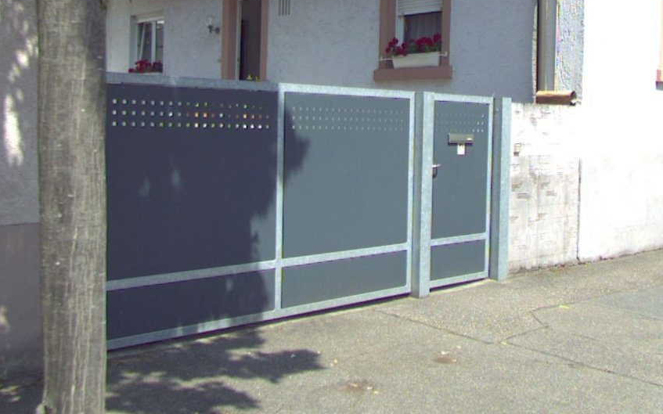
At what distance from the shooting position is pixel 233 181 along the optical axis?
5.40 meters

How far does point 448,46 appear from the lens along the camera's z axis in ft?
31.5

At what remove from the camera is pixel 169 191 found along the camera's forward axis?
198 inches

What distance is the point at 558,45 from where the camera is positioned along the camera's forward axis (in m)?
8.54

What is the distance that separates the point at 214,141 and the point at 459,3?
204 inches

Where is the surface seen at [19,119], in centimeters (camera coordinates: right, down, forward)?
(-174, -47, 425)

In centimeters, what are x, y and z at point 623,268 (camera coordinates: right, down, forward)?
(299, 60, 820)

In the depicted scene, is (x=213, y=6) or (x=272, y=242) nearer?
(x=272, y=242)

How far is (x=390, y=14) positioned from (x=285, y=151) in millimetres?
5158

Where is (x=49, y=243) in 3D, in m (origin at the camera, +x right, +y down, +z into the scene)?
(-1.61, 0.19, 4.39)

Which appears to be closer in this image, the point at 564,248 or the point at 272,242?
the point at 272,242

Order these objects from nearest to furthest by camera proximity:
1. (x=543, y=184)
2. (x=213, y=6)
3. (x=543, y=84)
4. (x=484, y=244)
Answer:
(x=484, y=244) → (x=543, y=184) → (x=543, y=84) → (x=213, y=6)

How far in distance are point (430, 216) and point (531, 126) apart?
1717 mm

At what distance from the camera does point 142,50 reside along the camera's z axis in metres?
15.6

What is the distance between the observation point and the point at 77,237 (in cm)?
461

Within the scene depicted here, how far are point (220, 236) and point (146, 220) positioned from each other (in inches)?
24.0

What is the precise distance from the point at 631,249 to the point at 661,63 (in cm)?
222

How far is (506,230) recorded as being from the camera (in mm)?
7546

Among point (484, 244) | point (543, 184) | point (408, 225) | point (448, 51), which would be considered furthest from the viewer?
point (448, 51)

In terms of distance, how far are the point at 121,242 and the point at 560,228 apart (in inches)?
195

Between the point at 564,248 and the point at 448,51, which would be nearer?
the point at 564,248

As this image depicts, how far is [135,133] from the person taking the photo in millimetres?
4844

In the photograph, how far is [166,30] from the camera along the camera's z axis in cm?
1443
